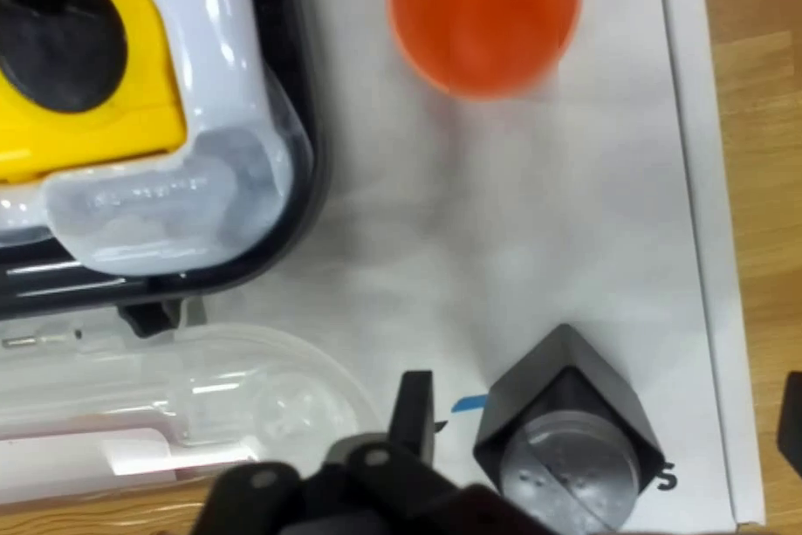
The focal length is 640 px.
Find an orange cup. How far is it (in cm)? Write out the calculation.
Position in the image: (484, 46)
Edge pixels: (401, 49), (565, 49)
Size in pixels = 565 − 401 = 164 px
Real size ≈ 3.5 cm
Distance from the camera = focal length × real size / size in pixels = 640 × 3.5 / 164 = 13.7 cm
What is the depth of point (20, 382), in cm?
20.4
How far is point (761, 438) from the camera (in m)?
0.319
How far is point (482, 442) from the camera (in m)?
0.152
